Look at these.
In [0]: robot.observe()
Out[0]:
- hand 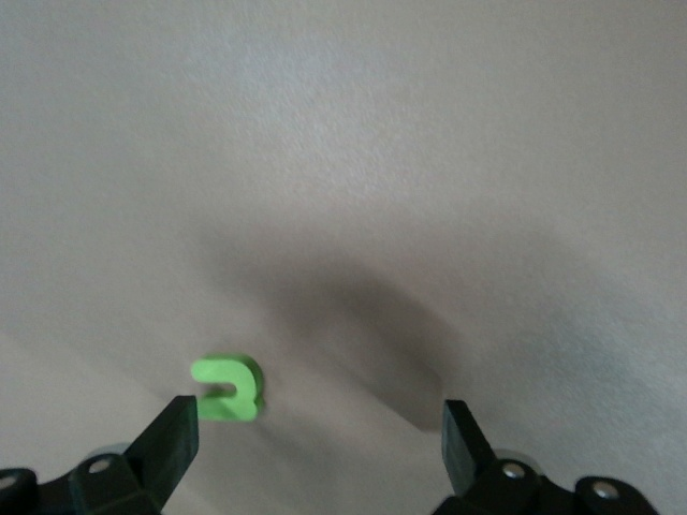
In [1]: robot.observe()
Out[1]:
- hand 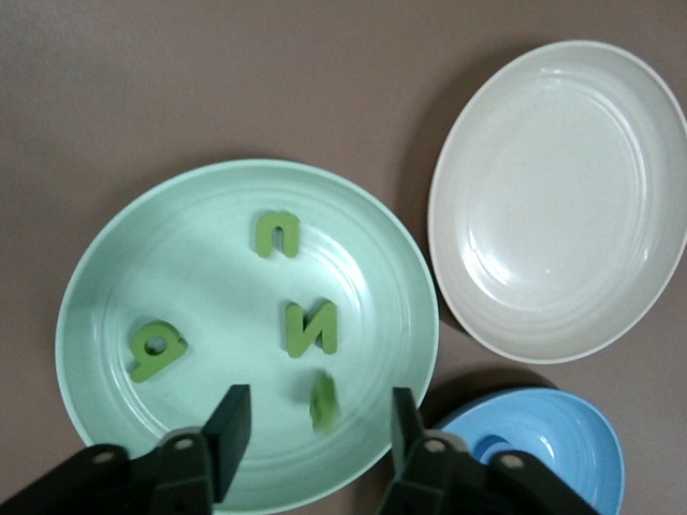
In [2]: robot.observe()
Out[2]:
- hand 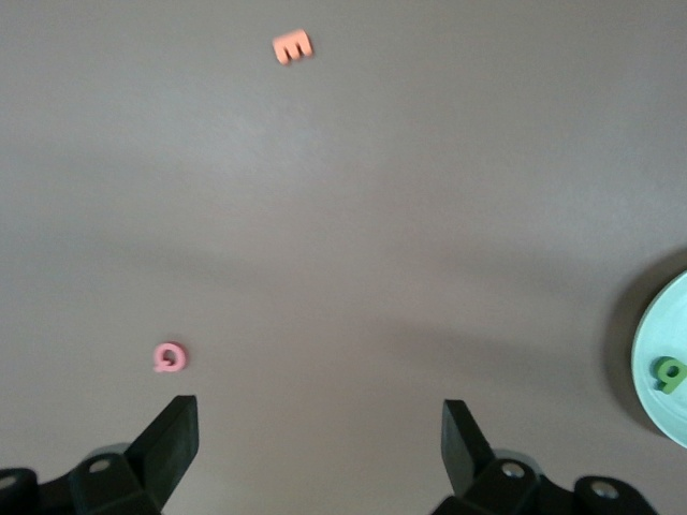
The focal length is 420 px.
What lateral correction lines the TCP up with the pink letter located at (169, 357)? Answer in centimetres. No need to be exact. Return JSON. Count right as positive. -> {"right_cm": -18}
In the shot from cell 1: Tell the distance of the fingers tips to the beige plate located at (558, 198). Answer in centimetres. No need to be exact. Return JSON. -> {"answer_cm": 22}
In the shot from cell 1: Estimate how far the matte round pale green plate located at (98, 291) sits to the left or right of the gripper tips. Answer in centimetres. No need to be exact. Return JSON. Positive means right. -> {"right_cm": -11}
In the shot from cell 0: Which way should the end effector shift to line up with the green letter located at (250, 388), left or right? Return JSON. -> {"answer": "left"}
